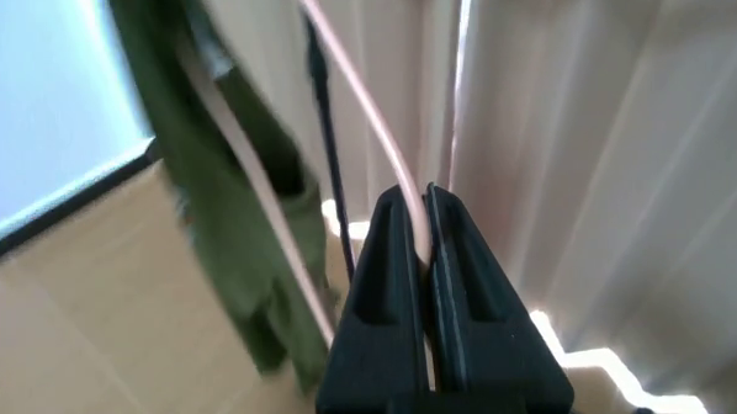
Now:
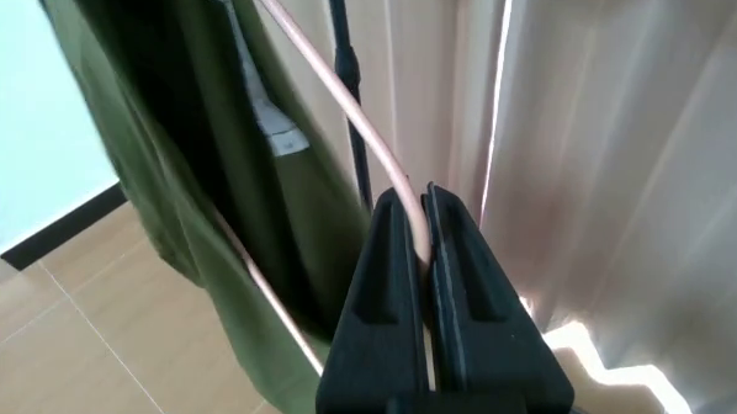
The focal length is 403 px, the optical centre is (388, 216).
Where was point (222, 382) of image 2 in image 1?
[198, 373]
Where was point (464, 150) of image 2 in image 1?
[430, 144]
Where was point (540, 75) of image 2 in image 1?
[494, 72]
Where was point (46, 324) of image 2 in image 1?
[17, 320]
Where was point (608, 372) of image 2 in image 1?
[567, 356]
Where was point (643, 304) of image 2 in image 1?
[598, 289]
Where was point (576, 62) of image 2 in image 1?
[526, 60]
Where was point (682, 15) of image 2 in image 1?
[612, 18]
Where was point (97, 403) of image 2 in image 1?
[71, 396]
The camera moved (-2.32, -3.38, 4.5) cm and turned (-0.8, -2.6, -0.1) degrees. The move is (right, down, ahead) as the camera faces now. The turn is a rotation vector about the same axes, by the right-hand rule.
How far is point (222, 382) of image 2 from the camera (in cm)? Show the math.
In image 1: (198, 373)
Lens distortion: small
Without the rotation = (198, 373) rotated by (0.8, 2.6, 0.1) degrees = (221, 363)
Disparity in y = 363 - 382 = -19 px
Pixels from centre = 363 - 216 = 147 px
Depth = (focal length × move down - pixels from centre × move ahead) / disparity = (403 × (-3.38) - 147 × 4.5) / (-19) = (-1362.14 - 661.5) / (-19) = -2023.64 / (-19) = 106.5 cm
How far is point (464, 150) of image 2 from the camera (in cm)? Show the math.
In image 1: (430, 144)
Lens distortion: small
Without the rotation = (430, 144) rotated by (0.8, 2.6, 0.1) degrees = (449, 138)
Disparity in x = 449 - 464 = -15 px
Pixels from centre = 449 - 388 = 61 px
Depth = (focal length × move right - pixels from centre × move ahead) / disparity = (403 × (-2.32) - 61 × 4.5) / (-15) = (-934.96 - 274.5) / (-15) = -1209.46 / (-15) = 80.6 cm
